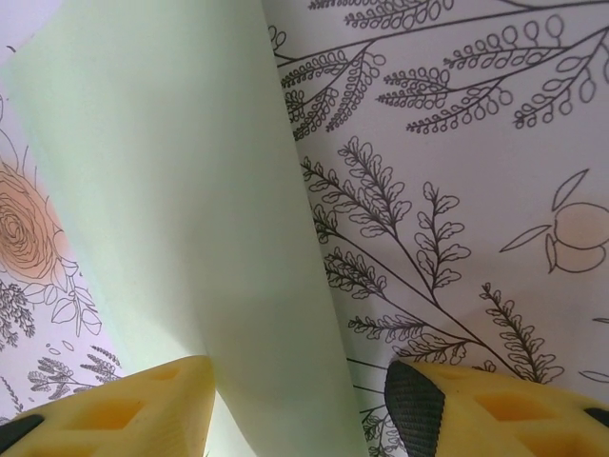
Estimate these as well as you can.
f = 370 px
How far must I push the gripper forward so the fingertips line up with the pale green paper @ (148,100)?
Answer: 0.9 inches
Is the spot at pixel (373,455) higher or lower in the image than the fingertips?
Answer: lower
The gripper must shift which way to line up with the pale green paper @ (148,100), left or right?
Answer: left
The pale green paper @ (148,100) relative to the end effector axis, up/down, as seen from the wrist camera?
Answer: up by 2.4 inches
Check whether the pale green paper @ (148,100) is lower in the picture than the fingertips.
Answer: no
